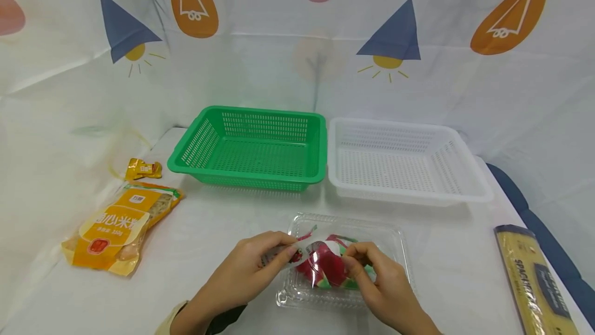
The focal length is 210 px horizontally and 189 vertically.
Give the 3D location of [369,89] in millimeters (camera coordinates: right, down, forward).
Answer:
(181, -221, 537)

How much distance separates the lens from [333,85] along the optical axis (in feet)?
1.792

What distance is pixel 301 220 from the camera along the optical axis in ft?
1.334

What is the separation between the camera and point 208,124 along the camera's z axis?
0.602 meters

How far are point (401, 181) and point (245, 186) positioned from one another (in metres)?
0.417

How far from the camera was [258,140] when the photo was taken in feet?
2.161

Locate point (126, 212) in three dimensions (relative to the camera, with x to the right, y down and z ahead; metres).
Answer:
(-0.359, 0.102, 0.447)

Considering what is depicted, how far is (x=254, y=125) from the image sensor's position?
0.647m

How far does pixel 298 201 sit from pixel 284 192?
0.150 ft

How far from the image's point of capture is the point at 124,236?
0.424 metres

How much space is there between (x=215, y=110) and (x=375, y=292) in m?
0.590

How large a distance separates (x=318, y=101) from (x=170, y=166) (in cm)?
40.7

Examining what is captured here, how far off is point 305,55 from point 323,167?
0.959ft

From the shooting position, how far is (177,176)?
574 millimetres

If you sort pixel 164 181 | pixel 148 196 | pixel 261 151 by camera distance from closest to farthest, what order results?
pixel 148 196, pixel 164 181, pixel 261 151

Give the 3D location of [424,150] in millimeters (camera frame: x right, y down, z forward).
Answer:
(377, -60, 632)

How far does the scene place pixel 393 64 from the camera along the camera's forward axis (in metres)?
0.485

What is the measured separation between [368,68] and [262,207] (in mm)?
445

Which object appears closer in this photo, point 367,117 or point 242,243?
point 242,243

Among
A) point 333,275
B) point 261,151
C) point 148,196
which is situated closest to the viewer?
point 333,275

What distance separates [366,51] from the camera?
0.471m

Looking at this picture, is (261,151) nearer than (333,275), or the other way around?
(333,275)

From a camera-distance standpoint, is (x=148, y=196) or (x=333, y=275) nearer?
(x=333, y=275)
